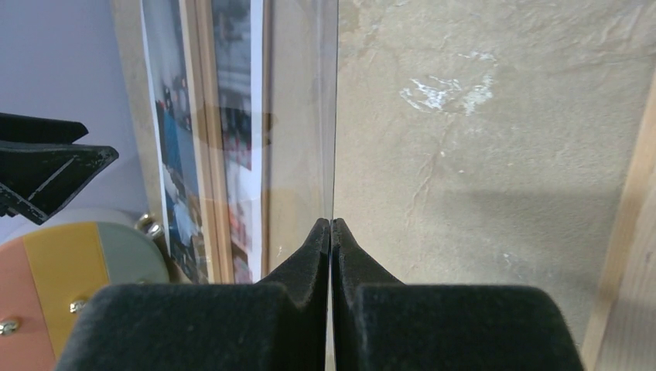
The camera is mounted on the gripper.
<question>How far from the camera would you say the point at column 84, row 53 is? Answer in mm.</question>
<answer>582</answer>
<question>The point at column 63, row 275 to the point at column 452, row 148, how far? Answer in mm.</question>
<answer>544</answer>
<question>What is the Euclidean distance between the point at column 426, row 263 and the point at column 332, row 212? Answer in mm.</question>
<answer>75</answer>
<question>Work out how far the point at column 492, row 199 is from the camera's viewpoint. Answer in mm.</question>
<answer>143</answer>
